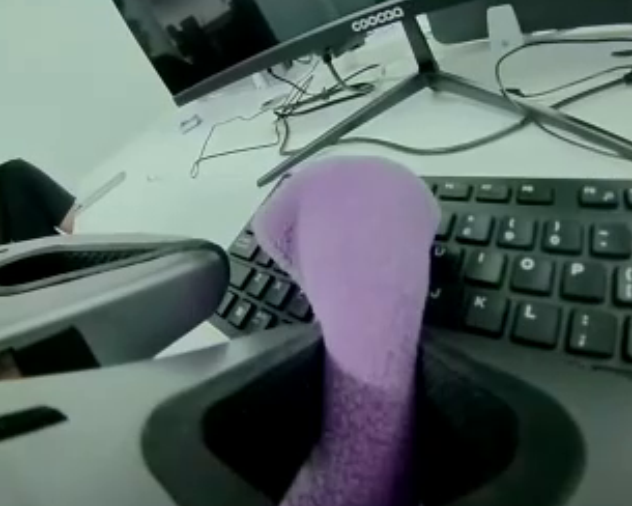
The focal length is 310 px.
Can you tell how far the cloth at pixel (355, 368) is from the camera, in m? Approx. 0.091 meters
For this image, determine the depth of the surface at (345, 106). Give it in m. Approx. 0.385 meters
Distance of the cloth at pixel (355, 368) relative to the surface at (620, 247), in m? Approx. 0.104 meters
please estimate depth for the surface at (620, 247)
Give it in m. Approx. 0.085 meters
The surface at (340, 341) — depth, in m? Approx. 0.096 meters
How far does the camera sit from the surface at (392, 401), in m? Approx. 0.088 meters
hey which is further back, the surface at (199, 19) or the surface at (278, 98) The surface at (278, 98)
